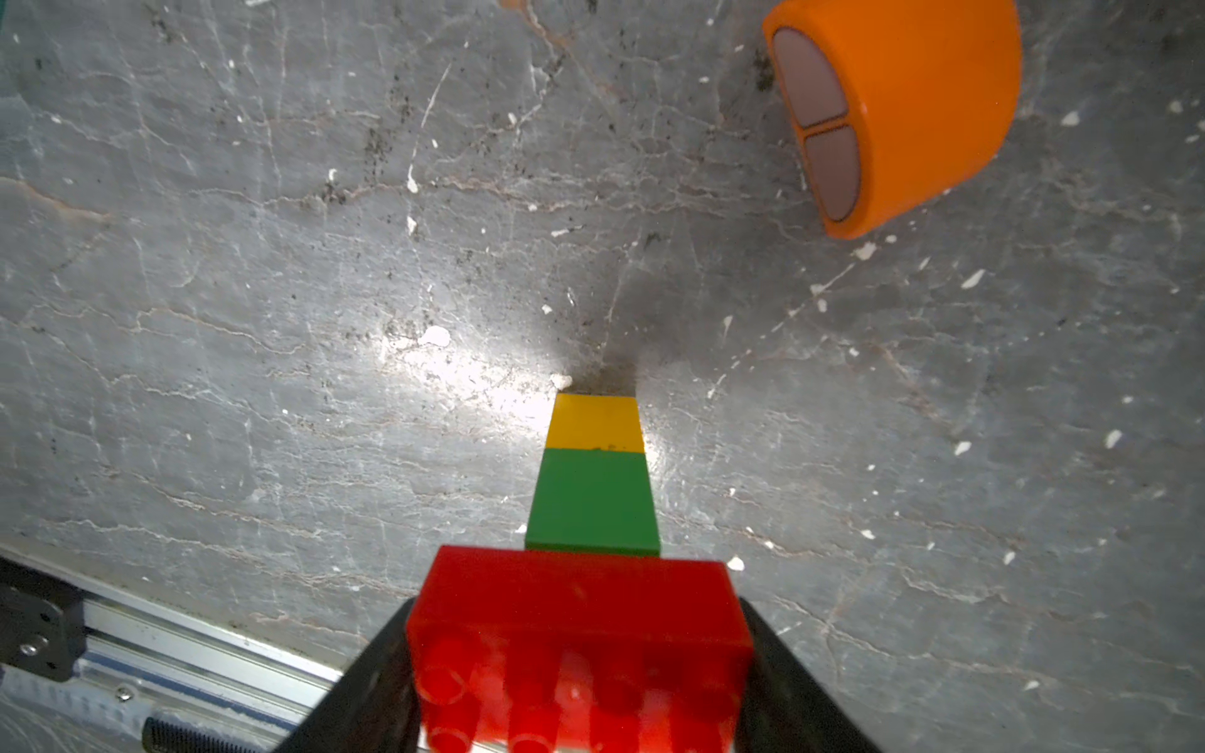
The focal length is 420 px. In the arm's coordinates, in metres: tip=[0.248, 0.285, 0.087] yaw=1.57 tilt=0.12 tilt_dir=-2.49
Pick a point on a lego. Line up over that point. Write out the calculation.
Lego: pixel (596, 652)
Going straight down, the gripper lands at: (583, 618)
Offset right in the image ~ 0.004 m
Offset up in the image ~ 0.010 m (measured in the arm's xy plane; from this camera angle, the point appears below the landing spot)
Image right, in the arm's axes = (cos(yaw), sin(yaw)) = (cos(1.57), sin(1.57)) = (0.001, 1.000)
Image up, in the arm's axes = (-sin(yaw), cos(yaw)) = (-1.000, 0.001)
Move = offset right * image right + offset up * image up = 0.004 * (0.001, 1.000) + 0.010 * (-1.000, 0.001) = (-0.010, 0.004) m
Goal = tip + move = (0.248, 0.285) + (-0.010, 0.004) = (0.238, 0.289) m
Distance to move = sqrt((-0.010)**2 + 0.004**2) = 0.011 m
Lined up already (within 0.02 m)? 0.011 < 0.02, so yes
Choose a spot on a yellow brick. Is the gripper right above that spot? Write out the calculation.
Yellow brick: pixel (592, 421)
Going straight down, the gripper lands at: (583, 618)
Offset right in the image ~ -0.001 m
Offset up in the image ~ 0.016 m
Image right, in the arm's axes = (cos(yaw), sin(yaw)) = (cos(1.57), sin(1.57)) = (0.001, 1.000)
Image up, in the arm's axes = (-sin(yaw), cos(yaw)) = (-1.000, 0.001)
Move = offset right * image right + offset up * image up = -0.001 * (0.001, 1.000) + 0.016 * (-1.000, 0.001) = (-0.016, -0.001) m
Goal = tip + move = (0.248, 0.285) + (-0.016, -0.001) = (0.232, 0.284) m
Distance to move = sqrt((-0.016)**2 + (-0.001)**2) = 0.016 m
Lined up (within 0.02 m)? 0.016 < 0.02, so yes
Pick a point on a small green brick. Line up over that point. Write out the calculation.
Small green brick: pixel (592, 506)
Going straight down, the gripper lands at: (583, 618)
Offset right in the image ~ 0.001 m
Offset up in the image ~ 0.013 m
Image right, in the arm's axes = (cos(yaw), sin(yaw)) = (cos(1.57), sin(1.57)) = (0.001, 1.000)
Image up, in the arm's axes = (-sin(yaw), cos(yaw)) = (-1.000, 0.001)
Move = offset right * image right + offset up * image up = 0.001 * (0.001, 1.000) + 0.013 * (-1.000, 0.001) = (-0.013, 0.001) m
Goal = tip + move = (0.248, 0.285) + (-0.013, 0.001) = (0.235, 0.286) m
Distance to move = sqrt((-0.013)**2 + 0.001**2) = 0.013 m
Lined up already (within 0.02 m)? 0.013 < 0.02, so yes
